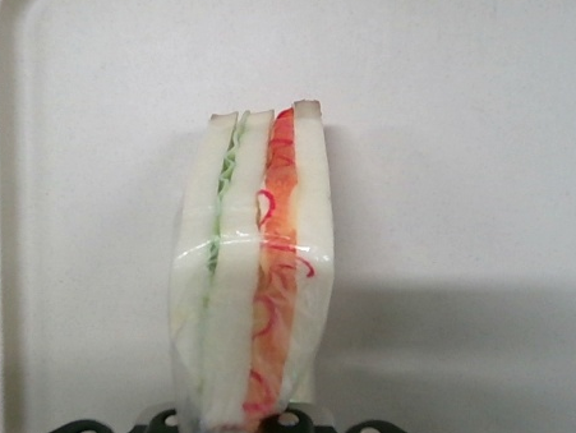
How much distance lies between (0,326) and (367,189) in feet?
0.610

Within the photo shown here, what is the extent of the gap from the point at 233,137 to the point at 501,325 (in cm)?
15.8

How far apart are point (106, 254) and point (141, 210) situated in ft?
0.091

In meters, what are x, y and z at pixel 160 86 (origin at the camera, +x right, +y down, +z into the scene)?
(-0.061, -0.062, 0.235)

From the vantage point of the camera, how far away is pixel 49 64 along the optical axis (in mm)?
235

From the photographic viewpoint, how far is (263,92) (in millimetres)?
235

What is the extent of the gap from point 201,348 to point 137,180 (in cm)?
13.3

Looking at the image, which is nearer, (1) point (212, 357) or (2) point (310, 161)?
(1) point (212, 357)

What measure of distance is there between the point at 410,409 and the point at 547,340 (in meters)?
0.074

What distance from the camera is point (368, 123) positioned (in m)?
0.235

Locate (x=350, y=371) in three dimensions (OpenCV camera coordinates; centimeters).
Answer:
(3.0, 7.5, 23.9)

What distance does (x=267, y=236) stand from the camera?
0.139 meters

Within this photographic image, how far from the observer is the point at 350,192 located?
0.236 metres

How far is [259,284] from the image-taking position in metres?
0.131

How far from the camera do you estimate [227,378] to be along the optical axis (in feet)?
0.395

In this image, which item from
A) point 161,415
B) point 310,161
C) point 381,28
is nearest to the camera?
point 161,415

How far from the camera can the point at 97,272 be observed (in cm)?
23.9

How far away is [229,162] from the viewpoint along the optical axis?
16.8 cm

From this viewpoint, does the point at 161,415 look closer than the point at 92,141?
Yes

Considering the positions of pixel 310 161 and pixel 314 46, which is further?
pixel 314 46

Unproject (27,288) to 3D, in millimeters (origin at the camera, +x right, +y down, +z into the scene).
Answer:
(-128, 35, 240)

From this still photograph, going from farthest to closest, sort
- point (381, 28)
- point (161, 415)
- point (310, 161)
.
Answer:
point (381, 28) → point (310, 161) → point (161, 415)

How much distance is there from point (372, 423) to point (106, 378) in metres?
0.172
